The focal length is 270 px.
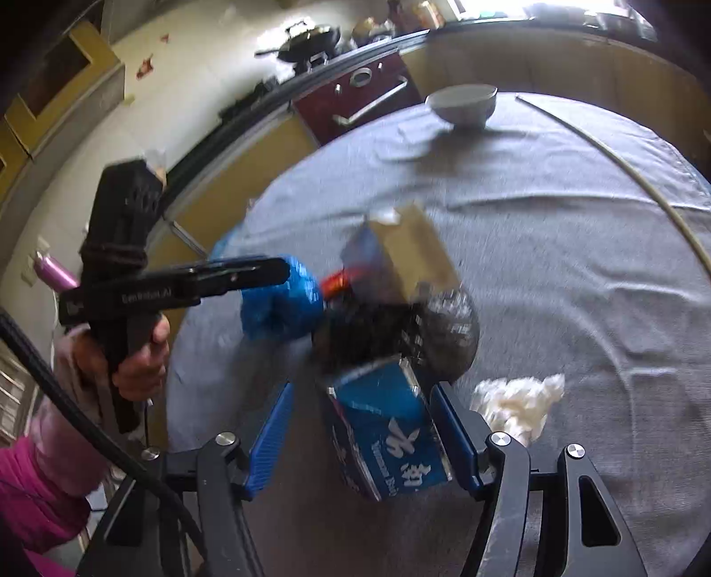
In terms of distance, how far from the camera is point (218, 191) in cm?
52.2

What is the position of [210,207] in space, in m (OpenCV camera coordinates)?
(-0.339, -0.241, 0.522)

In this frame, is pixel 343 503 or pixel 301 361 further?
pixel 301 361

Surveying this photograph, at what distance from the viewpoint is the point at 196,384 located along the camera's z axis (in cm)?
30.0

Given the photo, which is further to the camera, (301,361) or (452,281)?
(301,361)

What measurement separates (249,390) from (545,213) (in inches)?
13.20

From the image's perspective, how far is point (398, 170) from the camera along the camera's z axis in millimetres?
340

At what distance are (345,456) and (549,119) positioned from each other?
0.506 m

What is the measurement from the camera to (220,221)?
551 millimetres

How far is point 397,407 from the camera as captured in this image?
0.118m

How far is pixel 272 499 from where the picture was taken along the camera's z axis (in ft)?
0.585

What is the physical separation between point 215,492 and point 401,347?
0.382ft

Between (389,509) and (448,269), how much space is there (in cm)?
14.9

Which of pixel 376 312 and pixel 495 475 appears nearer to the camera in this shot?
pixel 495 475

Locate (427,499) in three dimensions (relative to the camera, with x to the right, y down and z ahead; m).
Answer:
(0.042, 0.115, 0.137)

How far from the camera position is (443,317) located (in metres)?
0.147

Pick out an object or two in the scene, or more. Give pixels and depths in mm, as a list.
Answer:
- dark bag (400, 324): 154 mm
- small blue carton (387, 435): 117 mm
- white crumpled tissue (516, 400): 117 mm

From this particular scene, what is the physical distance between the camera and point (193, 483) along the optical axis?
61mm
